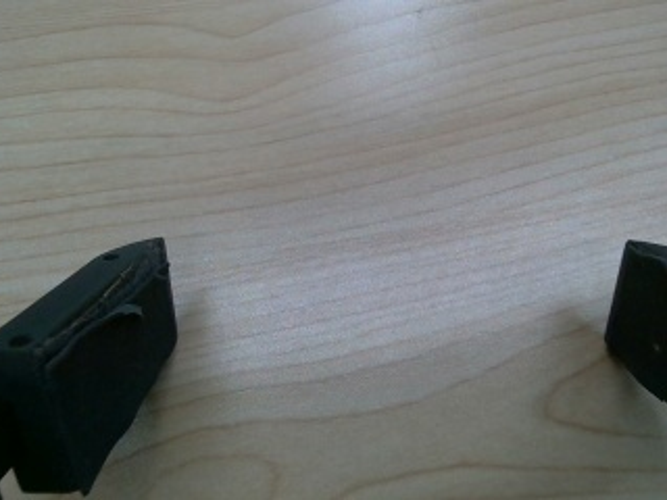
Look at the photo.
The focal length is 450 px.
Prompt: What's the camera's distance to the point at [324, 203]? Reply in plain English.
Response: In this image, the depth of the point at [324, 203] is roughly 11.1 centimetres.

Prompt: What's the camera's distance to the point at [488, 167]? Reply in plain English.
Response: In this image, the depth of the point at [488, 167] is roughly 11.3 centimetres.

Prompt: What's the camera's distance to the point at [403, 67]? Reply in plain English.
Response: In this image, the depth of the point at [403, 67] is roughly 12.8 centimetres.

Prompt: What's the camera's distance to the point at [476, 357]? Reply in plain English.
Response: In this image, the depth of the point at [476, 357] is roughly 9.4 centimetres.

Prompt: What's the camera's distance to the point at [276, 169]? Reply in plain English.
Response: In this image, the depth of the point at [276, 169] is roughly 11.5 centimetres.

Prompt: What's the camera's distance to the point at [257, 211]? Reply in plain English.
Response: In this image, the depth of the point at [257, 211] is roughly 11.0 centimetres.

